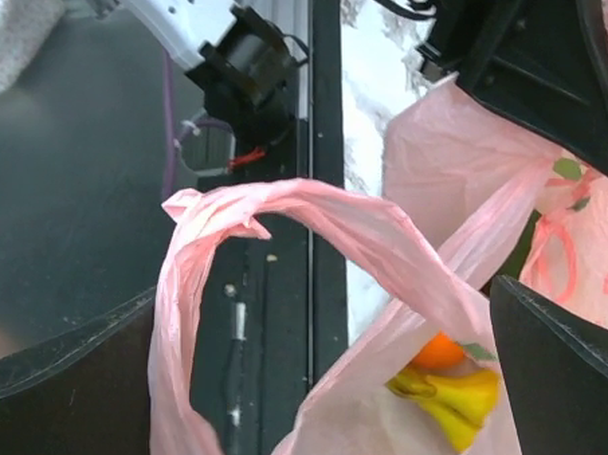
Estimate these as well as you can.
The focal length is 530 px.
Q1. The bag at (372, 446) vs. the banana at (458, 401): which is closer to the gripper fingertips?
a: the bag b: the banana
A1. b

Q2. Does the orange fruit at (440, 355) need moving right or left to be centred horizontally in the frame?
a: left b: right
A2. a

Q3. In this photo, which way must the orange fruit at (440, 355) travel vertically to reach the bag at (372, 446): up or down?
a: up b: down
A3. b

